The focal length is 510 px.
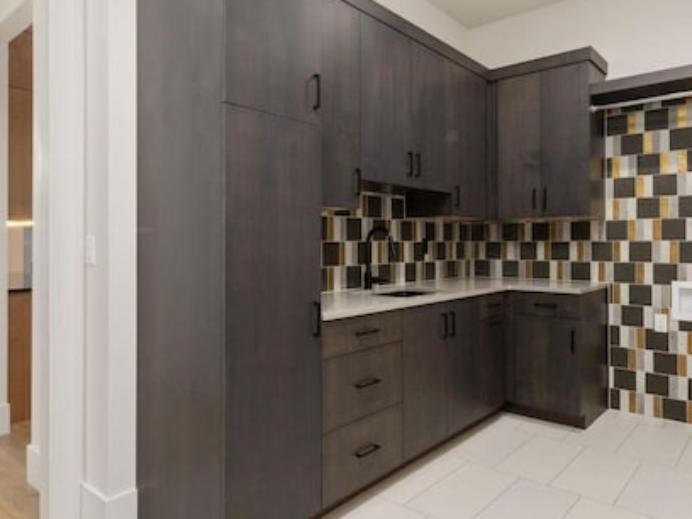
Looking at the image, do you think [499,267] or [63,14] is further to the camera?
[499,267]

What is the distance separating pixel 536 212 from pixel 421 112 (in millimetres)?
1056

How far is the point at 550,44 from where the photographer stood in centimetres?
364

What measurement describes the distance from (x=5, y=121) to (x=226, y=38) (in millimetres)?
2343

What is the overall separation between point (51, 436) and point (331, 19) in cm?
220

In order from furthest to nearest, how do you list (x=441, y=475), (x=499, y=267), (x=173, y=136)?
(x=499, y=267) → (x=441, y=475) → (x=173, y=136)

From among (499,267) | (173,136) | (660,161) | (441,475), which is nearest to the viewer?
(173,136)

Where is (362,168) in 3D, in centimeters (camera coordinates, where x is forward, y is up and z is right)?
(263, 47, 9)

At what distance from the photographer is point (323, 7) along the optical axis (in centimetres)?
244

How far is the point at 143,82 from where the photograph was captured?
205cm

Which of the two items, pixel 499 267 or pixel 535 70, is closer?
pixel 535 70

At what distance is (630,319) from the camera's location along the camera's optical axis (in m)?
3.26

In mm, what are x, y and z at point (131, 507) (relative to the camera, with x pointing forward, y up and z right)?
(2061, -978, -832)

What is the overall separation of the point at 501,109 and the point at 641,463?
7.84 ft

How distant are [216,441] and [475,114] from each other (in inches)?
106

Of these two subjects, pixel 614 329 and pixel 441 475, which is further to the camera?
pixel 614 329

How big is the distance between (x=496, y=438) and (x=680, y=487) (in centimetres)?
97

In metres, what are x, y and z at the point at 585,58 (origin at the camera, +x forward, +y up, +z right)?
(3.09, 1.27, 1.53)

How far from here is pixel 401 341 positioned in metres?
2.44

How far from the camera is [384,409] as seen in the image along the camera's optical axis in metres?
2.33

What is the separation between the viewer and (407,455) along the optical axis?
247 centimetres

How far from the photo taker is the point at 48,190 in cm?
209

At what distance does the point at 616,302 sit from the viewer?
3.32m
